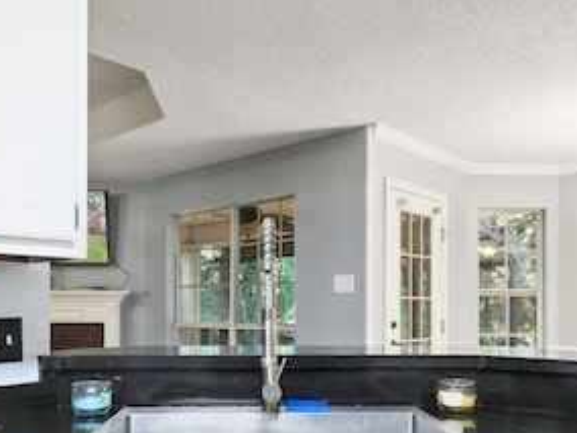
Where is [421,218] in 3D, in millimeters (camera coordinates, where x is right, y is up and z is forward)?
(1034, -39, 4779)

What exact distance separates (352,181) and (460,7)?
180cm

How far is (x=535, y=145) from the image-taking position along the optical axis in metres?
4.77

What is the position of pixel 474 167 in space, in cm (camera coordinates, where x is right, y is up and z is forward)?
(162, 40, 545)

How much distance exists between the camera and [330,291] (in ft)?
14.2

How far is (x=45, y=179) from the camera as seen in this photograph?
1363 mm

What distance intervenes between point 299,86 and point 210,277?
2.54m

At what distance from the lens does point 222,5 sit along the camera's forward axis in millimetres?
2570

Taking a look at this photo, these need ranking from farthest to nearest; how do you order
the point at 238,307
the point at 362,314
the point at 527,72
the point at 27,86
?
the point at 238,307 > the point at 362,314 > the point at 527,72 > the point at 27,86

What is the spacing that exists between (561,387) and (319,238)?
2.91 m

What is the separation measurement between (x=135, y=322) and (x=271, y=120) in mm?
2827

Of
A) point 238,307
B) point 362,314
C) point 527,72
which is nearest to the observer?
point 527,72

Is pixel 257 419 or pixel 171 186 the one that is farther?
pixel 171 186

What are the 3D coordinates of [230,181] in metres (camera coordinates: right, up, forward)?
(-0.50, 0.27, 5.20)

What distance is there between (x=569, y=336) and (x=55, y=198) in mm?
4948

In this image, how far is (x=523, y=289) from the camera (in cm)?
545

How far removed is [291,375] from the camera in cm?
170

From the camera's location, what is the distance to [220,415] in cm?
154

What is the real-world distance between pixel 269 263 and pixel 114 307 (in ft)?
14.1

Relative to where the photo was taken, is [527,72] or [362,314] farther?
[362,314]

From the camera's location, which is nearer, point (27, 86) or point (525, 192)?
point (27, 86)

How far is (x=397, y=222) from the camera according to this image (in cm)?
441

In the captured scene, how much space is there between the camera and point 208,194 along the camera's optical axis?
538 cm
